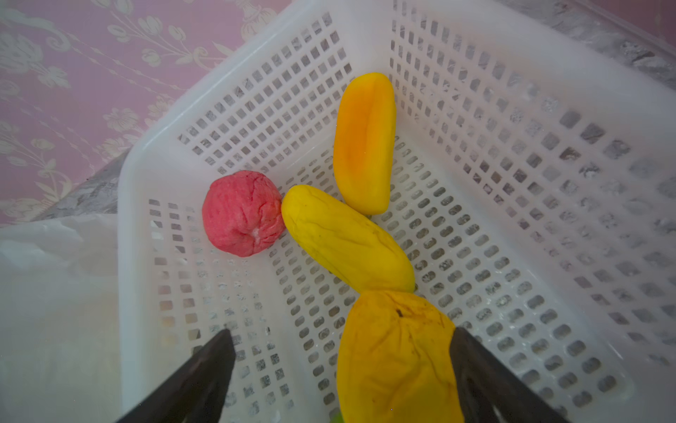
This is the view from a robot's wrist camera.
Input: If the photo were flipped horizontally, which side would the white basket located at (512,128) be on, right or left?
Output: Left.
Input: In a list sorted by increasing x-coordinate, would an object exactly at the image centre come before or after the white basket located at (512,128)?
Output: Before.
